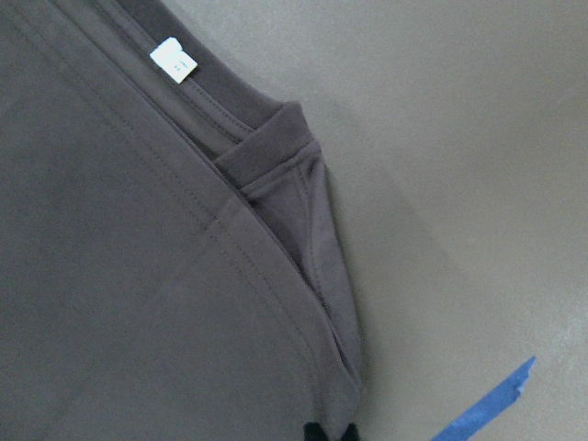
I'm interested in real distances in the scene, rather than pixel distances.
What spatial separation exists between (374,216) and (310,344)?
0.062 meters

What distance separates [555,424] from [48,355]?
0.241m

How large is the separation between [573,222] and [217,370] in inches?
6.67

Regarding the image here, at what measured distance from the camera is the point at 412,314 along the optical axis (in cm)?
18.8

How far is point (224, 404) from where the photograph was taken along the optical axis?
0.193 m

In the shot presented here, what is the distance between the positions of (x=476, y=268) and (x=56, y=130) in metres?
0.210

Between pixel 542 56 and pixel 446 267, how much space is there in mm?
99

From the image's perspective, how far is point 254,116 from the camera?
18.9 centimetres

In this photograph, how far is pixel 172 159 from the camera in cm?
19.4

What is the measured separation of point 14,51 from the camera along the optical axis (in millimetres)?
212

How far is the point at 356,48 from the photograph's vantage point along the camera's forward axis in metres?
0.187

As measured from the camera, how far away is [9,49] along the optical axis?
212mm

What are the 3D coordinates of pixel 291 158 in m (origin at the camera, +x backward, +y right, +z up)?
(-0.187, -0.002, 0.027)

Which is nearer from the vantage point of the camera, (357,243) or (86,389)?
(357,243)

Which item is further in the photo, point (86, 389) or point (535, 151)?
point (86, 389)

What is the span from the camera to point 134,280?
0.204 m

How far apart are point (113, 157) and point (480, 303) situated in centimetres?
18.2

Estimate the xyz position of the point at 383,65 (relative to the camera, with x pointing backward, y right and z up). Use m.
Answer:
(-0.186, 0.039, 0.067)

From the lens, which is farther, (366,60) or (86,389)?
(86,389)

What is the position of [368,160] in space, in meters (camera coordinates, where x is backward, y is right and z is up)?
(-0.188, 0.033, 0.026)

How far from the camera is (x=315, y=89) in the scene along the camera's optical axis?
18.8 cm
